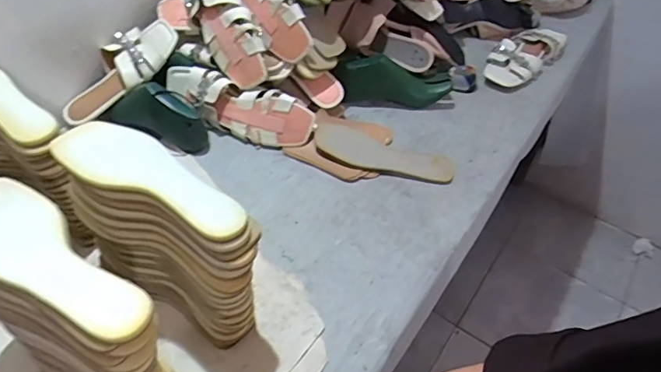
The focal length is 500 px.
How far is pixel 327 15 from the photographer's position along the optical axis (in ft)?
2.85

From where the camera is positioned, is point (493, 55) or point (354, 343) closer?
point (354, 343)

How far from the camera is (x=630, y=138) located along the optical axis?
1.40 metres

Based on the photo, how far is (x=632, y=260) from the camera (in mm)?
1558

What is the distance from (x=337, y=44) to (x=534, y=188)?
103.0 centimetres

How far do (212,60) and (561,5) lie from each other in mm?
776

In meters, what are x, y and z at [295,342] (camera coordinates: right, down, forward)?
(-0.045, 0.198, 0.633)

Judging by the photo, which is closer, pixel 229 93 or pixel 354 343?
pixel 354 343

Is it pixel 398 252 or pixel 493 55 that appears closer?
pixel 398 252

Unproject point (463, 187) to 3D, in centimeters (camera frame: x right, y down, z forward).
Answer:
(22.3, 0.3, 82.9)

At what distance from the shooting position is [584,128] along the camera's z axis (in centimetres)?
137.3

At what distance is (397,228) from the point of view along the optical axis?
2.519 ft

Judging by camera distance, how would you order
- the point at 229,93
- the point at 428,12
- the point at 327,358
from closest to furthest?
the point at 327,358
the point at 229,93
the point at 428,12

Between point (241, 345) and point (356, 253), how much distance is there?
0.21 meters

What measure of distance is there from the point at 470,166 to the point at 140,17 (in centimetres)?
65.0

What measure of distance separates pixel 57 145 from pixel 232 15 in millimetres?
388

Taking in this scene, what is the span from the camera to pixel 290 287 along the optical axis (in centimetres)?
67.8

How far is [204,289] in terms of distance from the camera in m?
0.57

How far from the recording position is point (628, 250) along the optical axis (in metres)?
1.59

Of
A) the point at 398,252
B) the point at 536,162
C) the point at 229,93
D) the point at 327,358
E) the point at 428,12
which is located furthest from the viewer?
the point at 536,162

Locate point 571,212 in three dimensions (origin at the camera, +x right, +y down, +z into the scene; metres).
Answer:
(0.805, 0.087, 1.643)

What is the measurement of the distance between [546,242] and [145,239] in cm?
138.9

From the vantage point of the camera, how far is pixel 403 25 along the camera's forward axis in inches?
38.79
